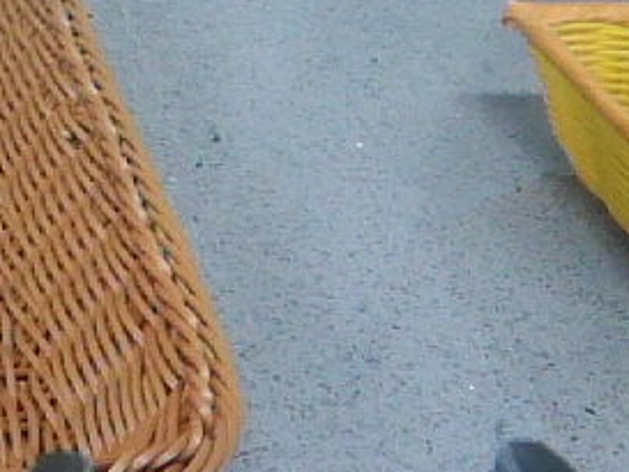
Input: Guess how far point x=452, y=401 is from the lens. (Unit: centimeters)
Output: 40 cm
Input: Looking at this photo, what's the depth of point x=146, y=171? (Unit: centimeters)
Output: 34 cm
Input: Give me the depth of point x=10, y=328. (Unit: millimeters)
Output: 350 mm
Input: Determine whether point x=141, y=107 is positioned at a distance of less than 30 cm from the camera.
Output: no
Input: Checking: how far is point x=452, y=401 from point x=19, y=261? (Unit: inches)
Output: 6 in
